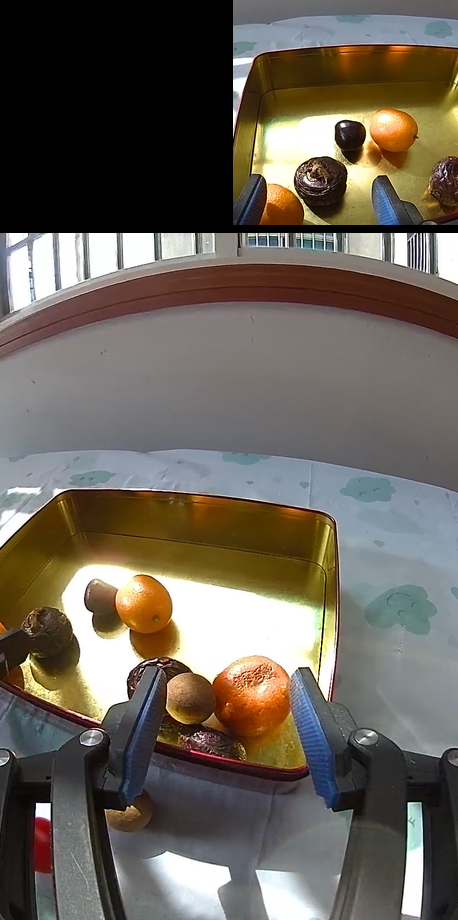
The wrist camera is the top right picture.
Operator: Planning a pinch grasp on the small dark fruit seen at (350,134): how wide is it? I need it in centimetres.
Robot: About 2.6 centimetres.
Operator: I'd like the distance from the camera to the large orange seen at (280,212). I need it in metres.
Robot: About 0.129 metres.
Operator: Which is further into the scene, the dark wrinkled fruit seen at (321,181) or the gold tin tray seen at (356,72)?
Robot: The gold tin tray.
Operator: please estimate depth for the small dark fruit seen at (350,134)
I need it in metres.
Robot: About 0.191 metres.
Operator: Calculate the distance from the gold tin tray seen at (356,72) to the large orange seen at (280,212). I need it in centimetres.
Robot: About 17.4 centimetres.
